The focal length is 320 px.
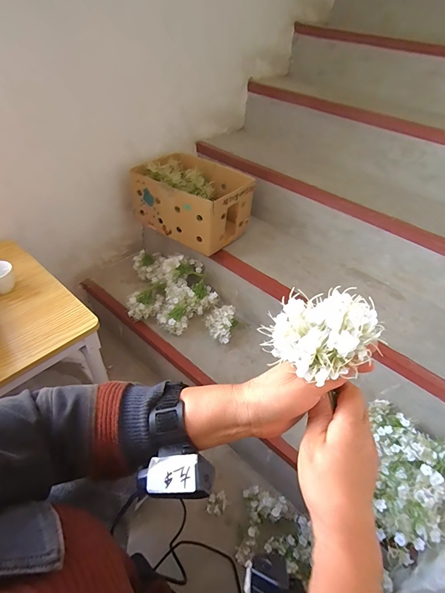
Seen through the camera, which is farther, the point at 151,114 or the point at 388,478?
the point at 151,114

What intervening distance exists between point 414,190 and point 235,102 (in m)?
0.727

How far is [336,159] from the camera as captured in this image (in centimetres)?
105.2

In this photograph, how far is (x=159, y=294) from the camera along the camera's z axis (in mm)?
982

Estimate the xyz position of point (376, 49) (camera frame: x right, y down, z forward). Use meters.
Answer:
(0.538, -0.862, 1.101)

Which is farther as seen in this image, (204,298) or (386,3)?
(386,3)

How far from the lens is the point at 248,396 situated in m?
0.293

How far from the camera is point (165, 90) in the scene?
3.315ft

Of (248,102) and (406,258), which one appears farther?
(248,102)

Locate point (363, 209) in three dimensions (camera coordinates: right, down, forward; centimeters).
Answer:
(38.3, -23.4, 85.4)

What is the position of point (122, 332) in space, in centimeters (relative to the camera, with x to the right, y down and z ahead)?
(-32.4, 11.7, 101.8)

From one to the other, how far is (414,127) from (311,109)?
13.35 inches

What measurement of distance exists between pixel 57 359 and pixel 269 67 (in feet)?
4.365

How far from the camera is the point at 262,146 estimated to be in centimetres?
120.4

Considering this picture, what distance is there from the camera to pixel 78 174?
84.1 centimetres

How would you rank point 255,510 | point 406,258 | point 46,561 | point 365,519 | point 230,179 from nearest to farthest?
point 46,561 → point 365,519 → point 255,510 → point 406,258 → point 230,179

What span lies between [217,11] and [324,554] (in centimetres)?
135.9

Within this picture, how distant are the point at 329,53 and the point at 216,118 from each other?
1.602 feet

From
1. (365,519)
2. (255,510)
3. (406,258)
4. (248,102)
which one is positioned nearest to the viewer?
(365,519)

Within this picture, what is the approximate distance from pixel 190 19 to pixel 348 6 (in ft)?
2.566

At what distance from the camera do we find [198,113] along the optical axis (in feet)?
3.764

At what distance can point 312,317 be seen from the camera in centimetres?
28.4

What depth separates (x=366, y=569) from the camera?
0.227 m
